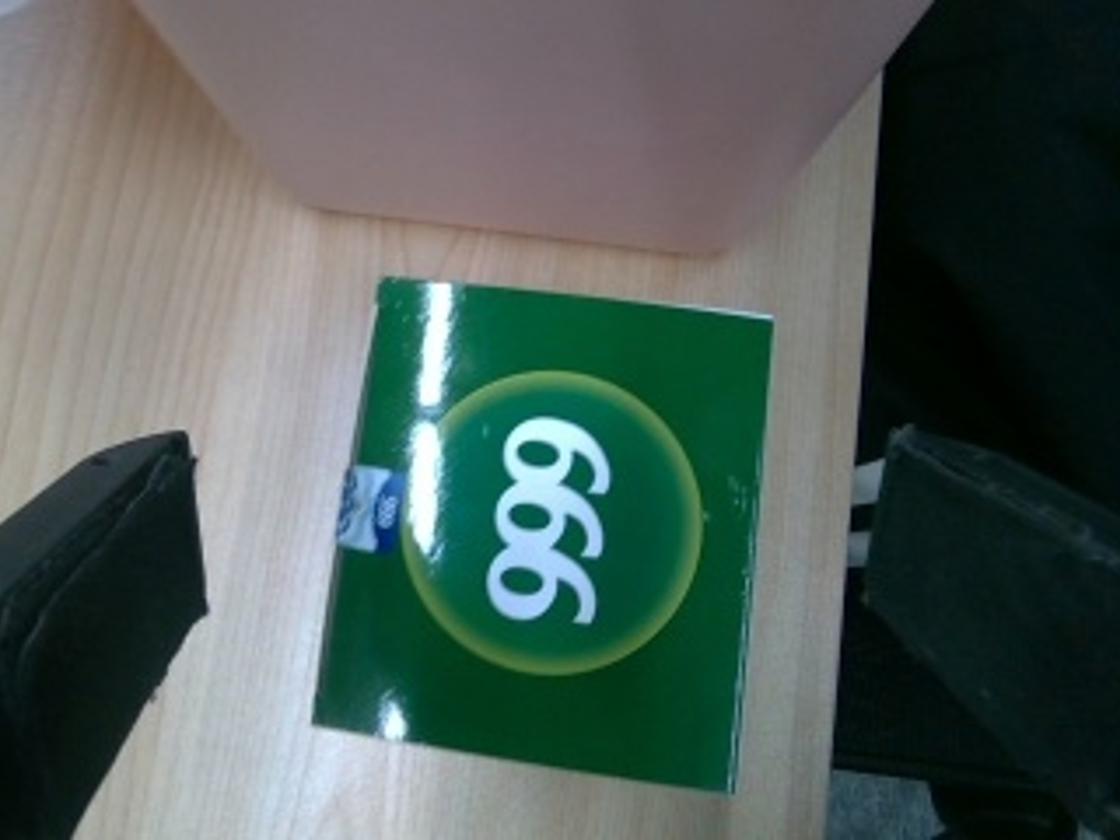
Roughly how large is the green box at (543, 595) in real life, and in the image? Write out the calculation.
Actual size ≈ 8.4 cm
Opposite edges: (522, 757), (584, 299)
Apparent size = √((584 - 522)² + (757 - 299)²) = 462 px
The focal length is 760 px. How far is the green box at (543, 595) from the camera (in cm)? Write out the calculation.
Depth = focal length · actual size / apparent size = 760 · 8.4 / 462 = 13.8 cm
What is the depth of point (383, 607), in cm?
13.9
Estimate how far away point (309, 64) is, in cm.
15.9
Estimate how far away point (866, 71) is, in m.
0.132
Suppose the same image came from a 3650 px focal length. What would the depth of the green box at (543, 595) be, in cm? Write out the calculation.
Depth = focal length · actual size / apparent size = 3650 · 8.4 / 462 = 66.4 cm
